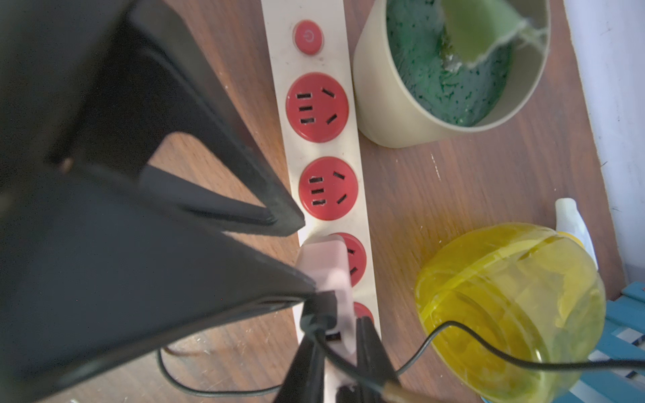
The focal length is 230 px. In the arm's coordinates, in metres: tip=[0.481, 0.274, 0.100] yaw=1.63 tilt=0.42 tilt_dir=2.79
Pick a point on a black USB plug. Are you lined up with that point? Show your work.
Black USB plug: at (321, 309)
Spot straight below the gripper: (330, 331)
Offset right in the image ≈ -0.006 m
Offset up in the image ≈ 0.015 m
Image right, in the arm's axes = (cos(yaw), sin(yaw)) = (cos(1.63), sin(1.63)) = (-0.059, 0.998)
Image up, in the arm's axes = (-sin(yaw), cos(yaw)) = (-0.998, -0.059)
Move = offset right × image right + offset up × image up = -0.006 × (-0.059, 0.998) + 0.015 × (-0.998, -0.059) = (-0.015, -0.007) m
New position = tip + move = (0.481, 0.274) + (-0.015, -0.007) = (0.466, 0.267) m
Length of the move = √((-0.015)² + (-0.007)²) = 0.017 m
Lined up (within 0.02 m)? 0.017 < 0.02, so yes
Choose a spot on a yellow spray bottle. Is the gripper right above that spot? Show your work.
Yellow spray bottle: at (505, 314)
Spot straight below the gripper: (330, 331)
Offset right in the image ≈ 0.089 m
Offset up in the image ≈ -0.003 m
Image right, in the arm's axes = (cos(yaw), sin(yaw)) = (cos(1.63), sin(1.63)) = (-0.059, 0.998)
Image up, in the arm's axes = (-sin(yaw), cos(yaw)) = (-0.998, -0.059)
Move = offset right × image right + offset up × image up = 0.089 × (-0.059, 0.998) + (-0.003) × (-0.998, -0.059) = (-0.002, 0.089) m
New position = tip + move = (0.481, 0.274) + (-0.002, 0.089) = (0.479, 0.363) m
Length of the move = √((-0.002)² + 0.089²) = 0.089 m
Lined up (within 0.02 m)? 0.089 ≥ 0.02, so no
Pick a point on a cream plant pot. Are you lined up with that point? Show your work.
Cream plant pot: at (383, 118)
Spot straight below the gripper: (330, 331)
Offset right in the image ≈ 0.037 m
Offset up in the image ≈ 0.093 m
Image right, in the arm's axes = (cos(yaw), sin(yaw)) = (cos(1.63), sin(1.63)) = (-0.059, 0.998)
Image up, in the arm's axes = (-sin(yaw), cos(yaw)) = (-0.998, -0.059)
Move = offset right × image right + offset up × image up = 0.037 × (-0.059, 0.998) + 0.093 × (-0.998, -0.059) = (-0.095, 0.031) m
New position = tip + move = (0.481, 0.274) + (-0.095, 0.031) = (0.386, 0.305) m
Length of the move = √((-0.095)² + 0.031²) = 0.100 m
Lined up (within 0.02 m)? 0.100 ≥ 0.02, so no
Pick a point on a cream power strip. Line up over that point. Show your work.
Cream power strip: at (279, 62)
Spot straight below the gripper: (330, 331)
Offset right in the image ≈ -0.023 m
Offset up in the image ≈ 0.122 m
Image right, in the arm's axes = (cos(yaw), sin(yaw)) = (cos(1.63), sin(1.63)) = (-0.059, 0.998)
Image up, in the arm's axes = (-sin(yaw), cos(yaw)) = (-0.998, -0.059)
Move = offset right × image right + offset up × image up = -0.023 × (-0.059, 0.998) + 0.122 × (-0.998, -0.059) = (-0.120, -0.030) m
New position = tip + move = (0.481, 0.274) + (-0.120, -0.030) = (0.361, 0.244) m
Length of the move = √((-0.120)² + (-0.030)²) = 0.124 m
Lined up to begin with (within 0.02 m)? 0.124 ≥ 0.02, so no
